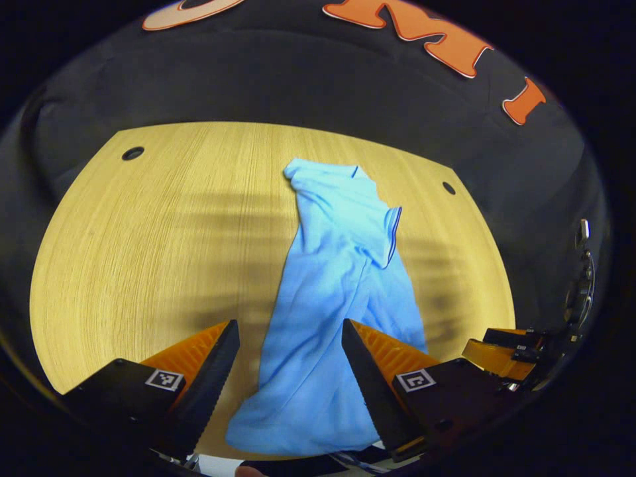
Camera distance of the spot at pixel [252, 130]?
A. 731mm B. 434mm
B.
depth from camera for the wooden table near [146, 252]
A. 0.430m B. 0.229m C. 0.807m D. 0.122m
B.
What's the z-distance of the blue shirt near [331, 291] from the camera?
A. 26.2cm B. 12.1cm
A.
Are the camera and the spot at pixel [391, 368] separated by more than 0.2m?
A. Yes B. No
B.
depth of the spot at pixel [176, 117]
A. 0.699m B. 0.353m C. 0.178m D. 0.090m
B.
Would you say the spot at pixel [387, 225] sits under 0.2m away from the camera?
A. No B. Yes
A.
